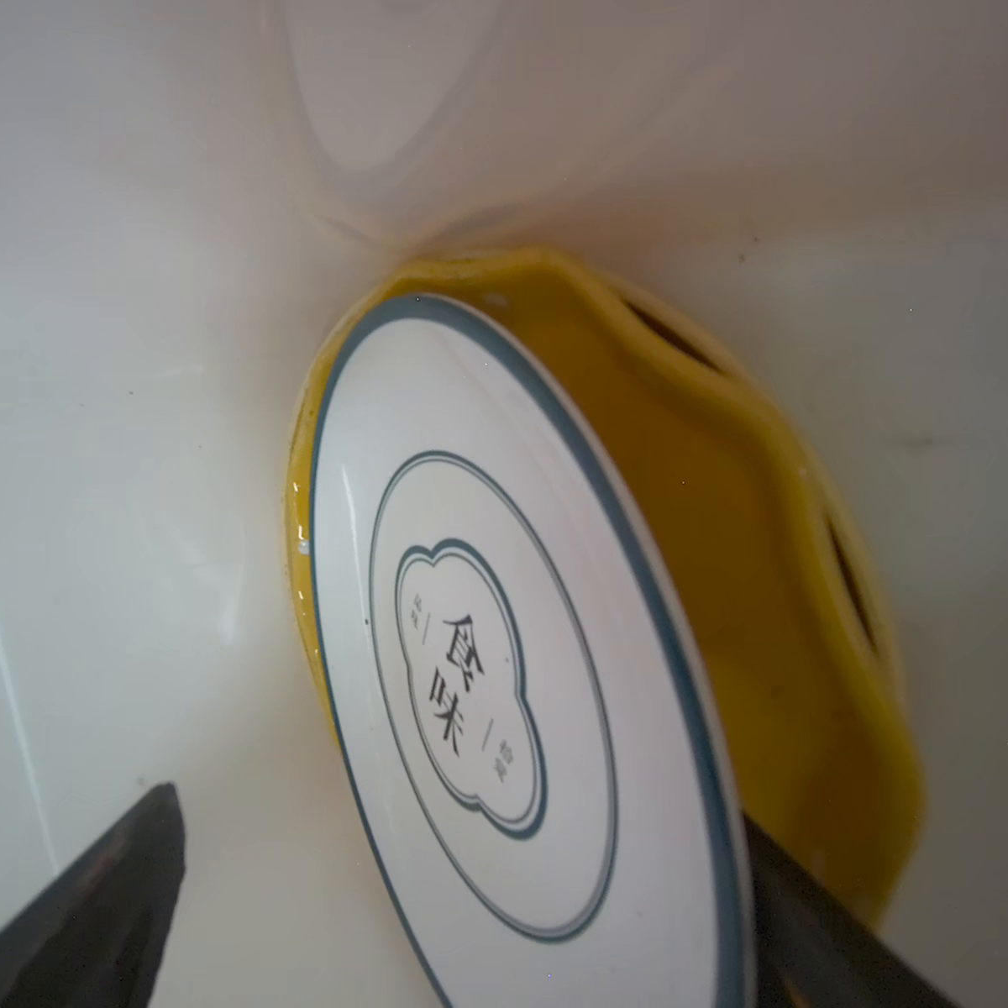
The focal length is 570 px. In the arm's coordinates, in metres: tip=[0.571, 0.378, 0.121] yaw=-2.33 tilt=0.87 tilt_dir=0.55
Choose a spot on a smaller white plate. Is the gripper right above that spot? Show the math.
Smaller white plate: pixel (525, 716)
Spot straight below the gripper: (527, 736)
Error right in the picture ≈ -0.001 m
Error up in the picture ≈ 0.003 m
Picture right, in the arm's axes = (cos(yaw), sin(yaw)) = (cos(-2.33), sin(-2.33)) = (-0.688, -0.725)
Picture up, in the arm's axes = (-sin(yaw), cos(yaw)) = (0.725, -0.688)
Move = error right * picture right + error up * picture up = -0.001 * (-0.688, -0.725) + 0.003 * (0.725, -0.688) = (0.003, -0.001) m
New position = tip + move = (0.571, 0.378) + (0.003, -0.001) = (0.574, 0.377) m
Distance to move = sqrt(0.003^2 + (-0.001)^2) = 0.003 m
Lined up (within 0.02 m)? 0.003 < 0.02, so yes
